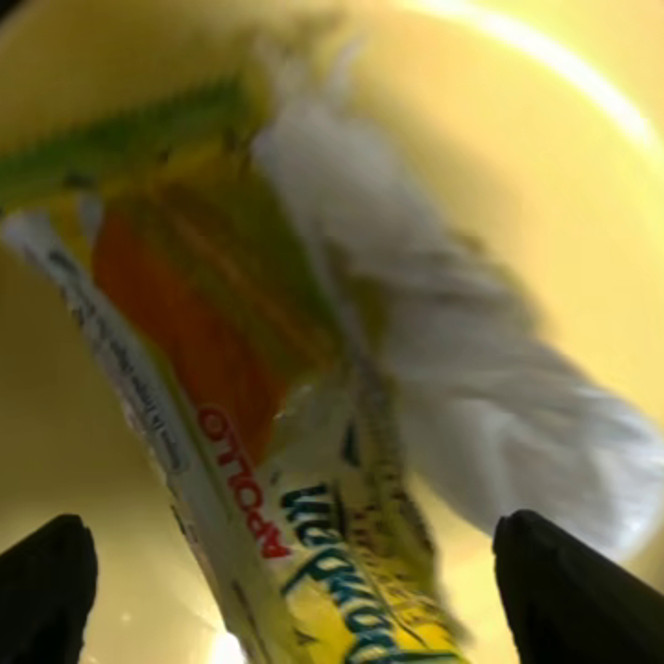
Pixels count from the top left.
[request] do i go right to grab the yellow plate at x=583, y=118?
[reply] Yes.
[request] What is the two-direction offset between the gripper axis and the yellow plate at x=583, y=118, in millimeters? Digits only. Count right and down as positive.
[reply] [63, -58]
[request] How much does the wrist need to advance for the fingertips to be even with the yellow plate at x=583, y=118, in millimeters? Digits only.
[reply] 62
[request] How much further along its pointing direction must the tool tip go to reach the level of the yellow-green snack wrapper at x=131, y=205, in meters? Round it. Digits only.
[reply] 0.03
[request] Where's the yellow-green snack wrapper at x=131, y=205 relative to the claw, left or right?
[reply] left
